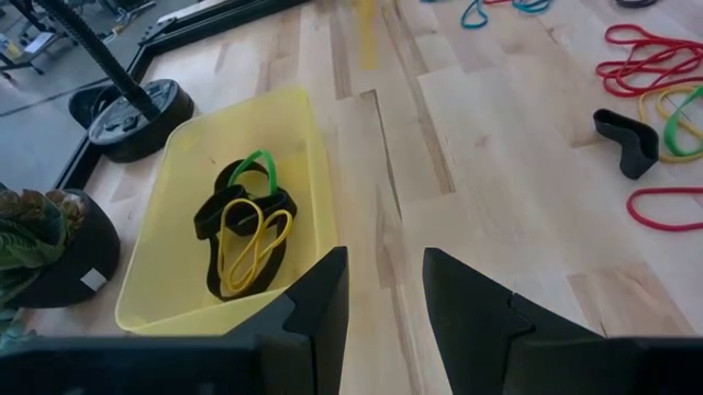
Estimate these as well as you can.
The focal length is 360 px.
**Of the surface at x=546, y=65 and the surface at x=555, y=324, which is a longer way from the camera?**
The surface at x=546, y=65, I'd say.

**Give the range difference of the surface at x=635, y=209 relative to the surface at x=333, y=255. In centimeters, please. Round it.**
The surface at x=635, y=209 is 12 cm farther back.

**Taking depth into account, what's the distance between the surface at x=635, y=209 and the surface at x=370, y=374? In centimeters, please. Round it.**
I'd say 19 cm.

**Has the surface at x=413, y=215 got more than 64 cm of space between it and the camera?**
No.

